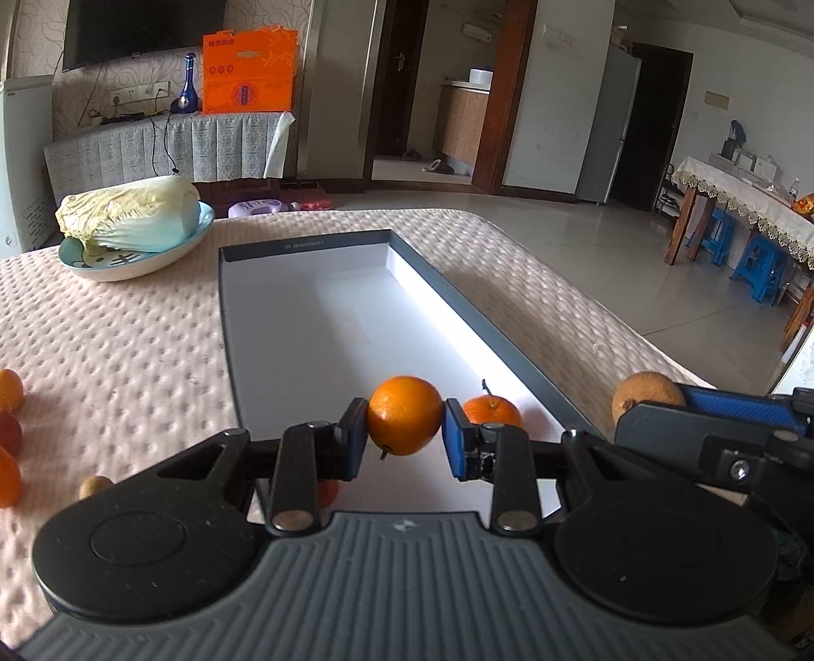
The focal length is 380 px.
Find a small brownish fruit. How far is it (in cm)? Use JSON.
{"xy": [645, 386], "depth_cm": 9.4}
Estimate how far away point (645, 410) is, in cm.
8.4
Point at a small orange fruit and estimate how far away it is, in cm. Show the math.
Position in the image: (405, 412)
Opposite edges: (400, 375), (410, 454)
Size in the image = √((410 − 400)² + (454 − 375)²) = 80 px
Real size ≈ 3.1 cm
Distance from the camera = focal length × real size / size in the image = 380 × 3.1 / 80 = 14.7 cm
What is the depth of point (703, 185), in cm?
166.6
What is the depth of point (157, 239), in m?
0.331
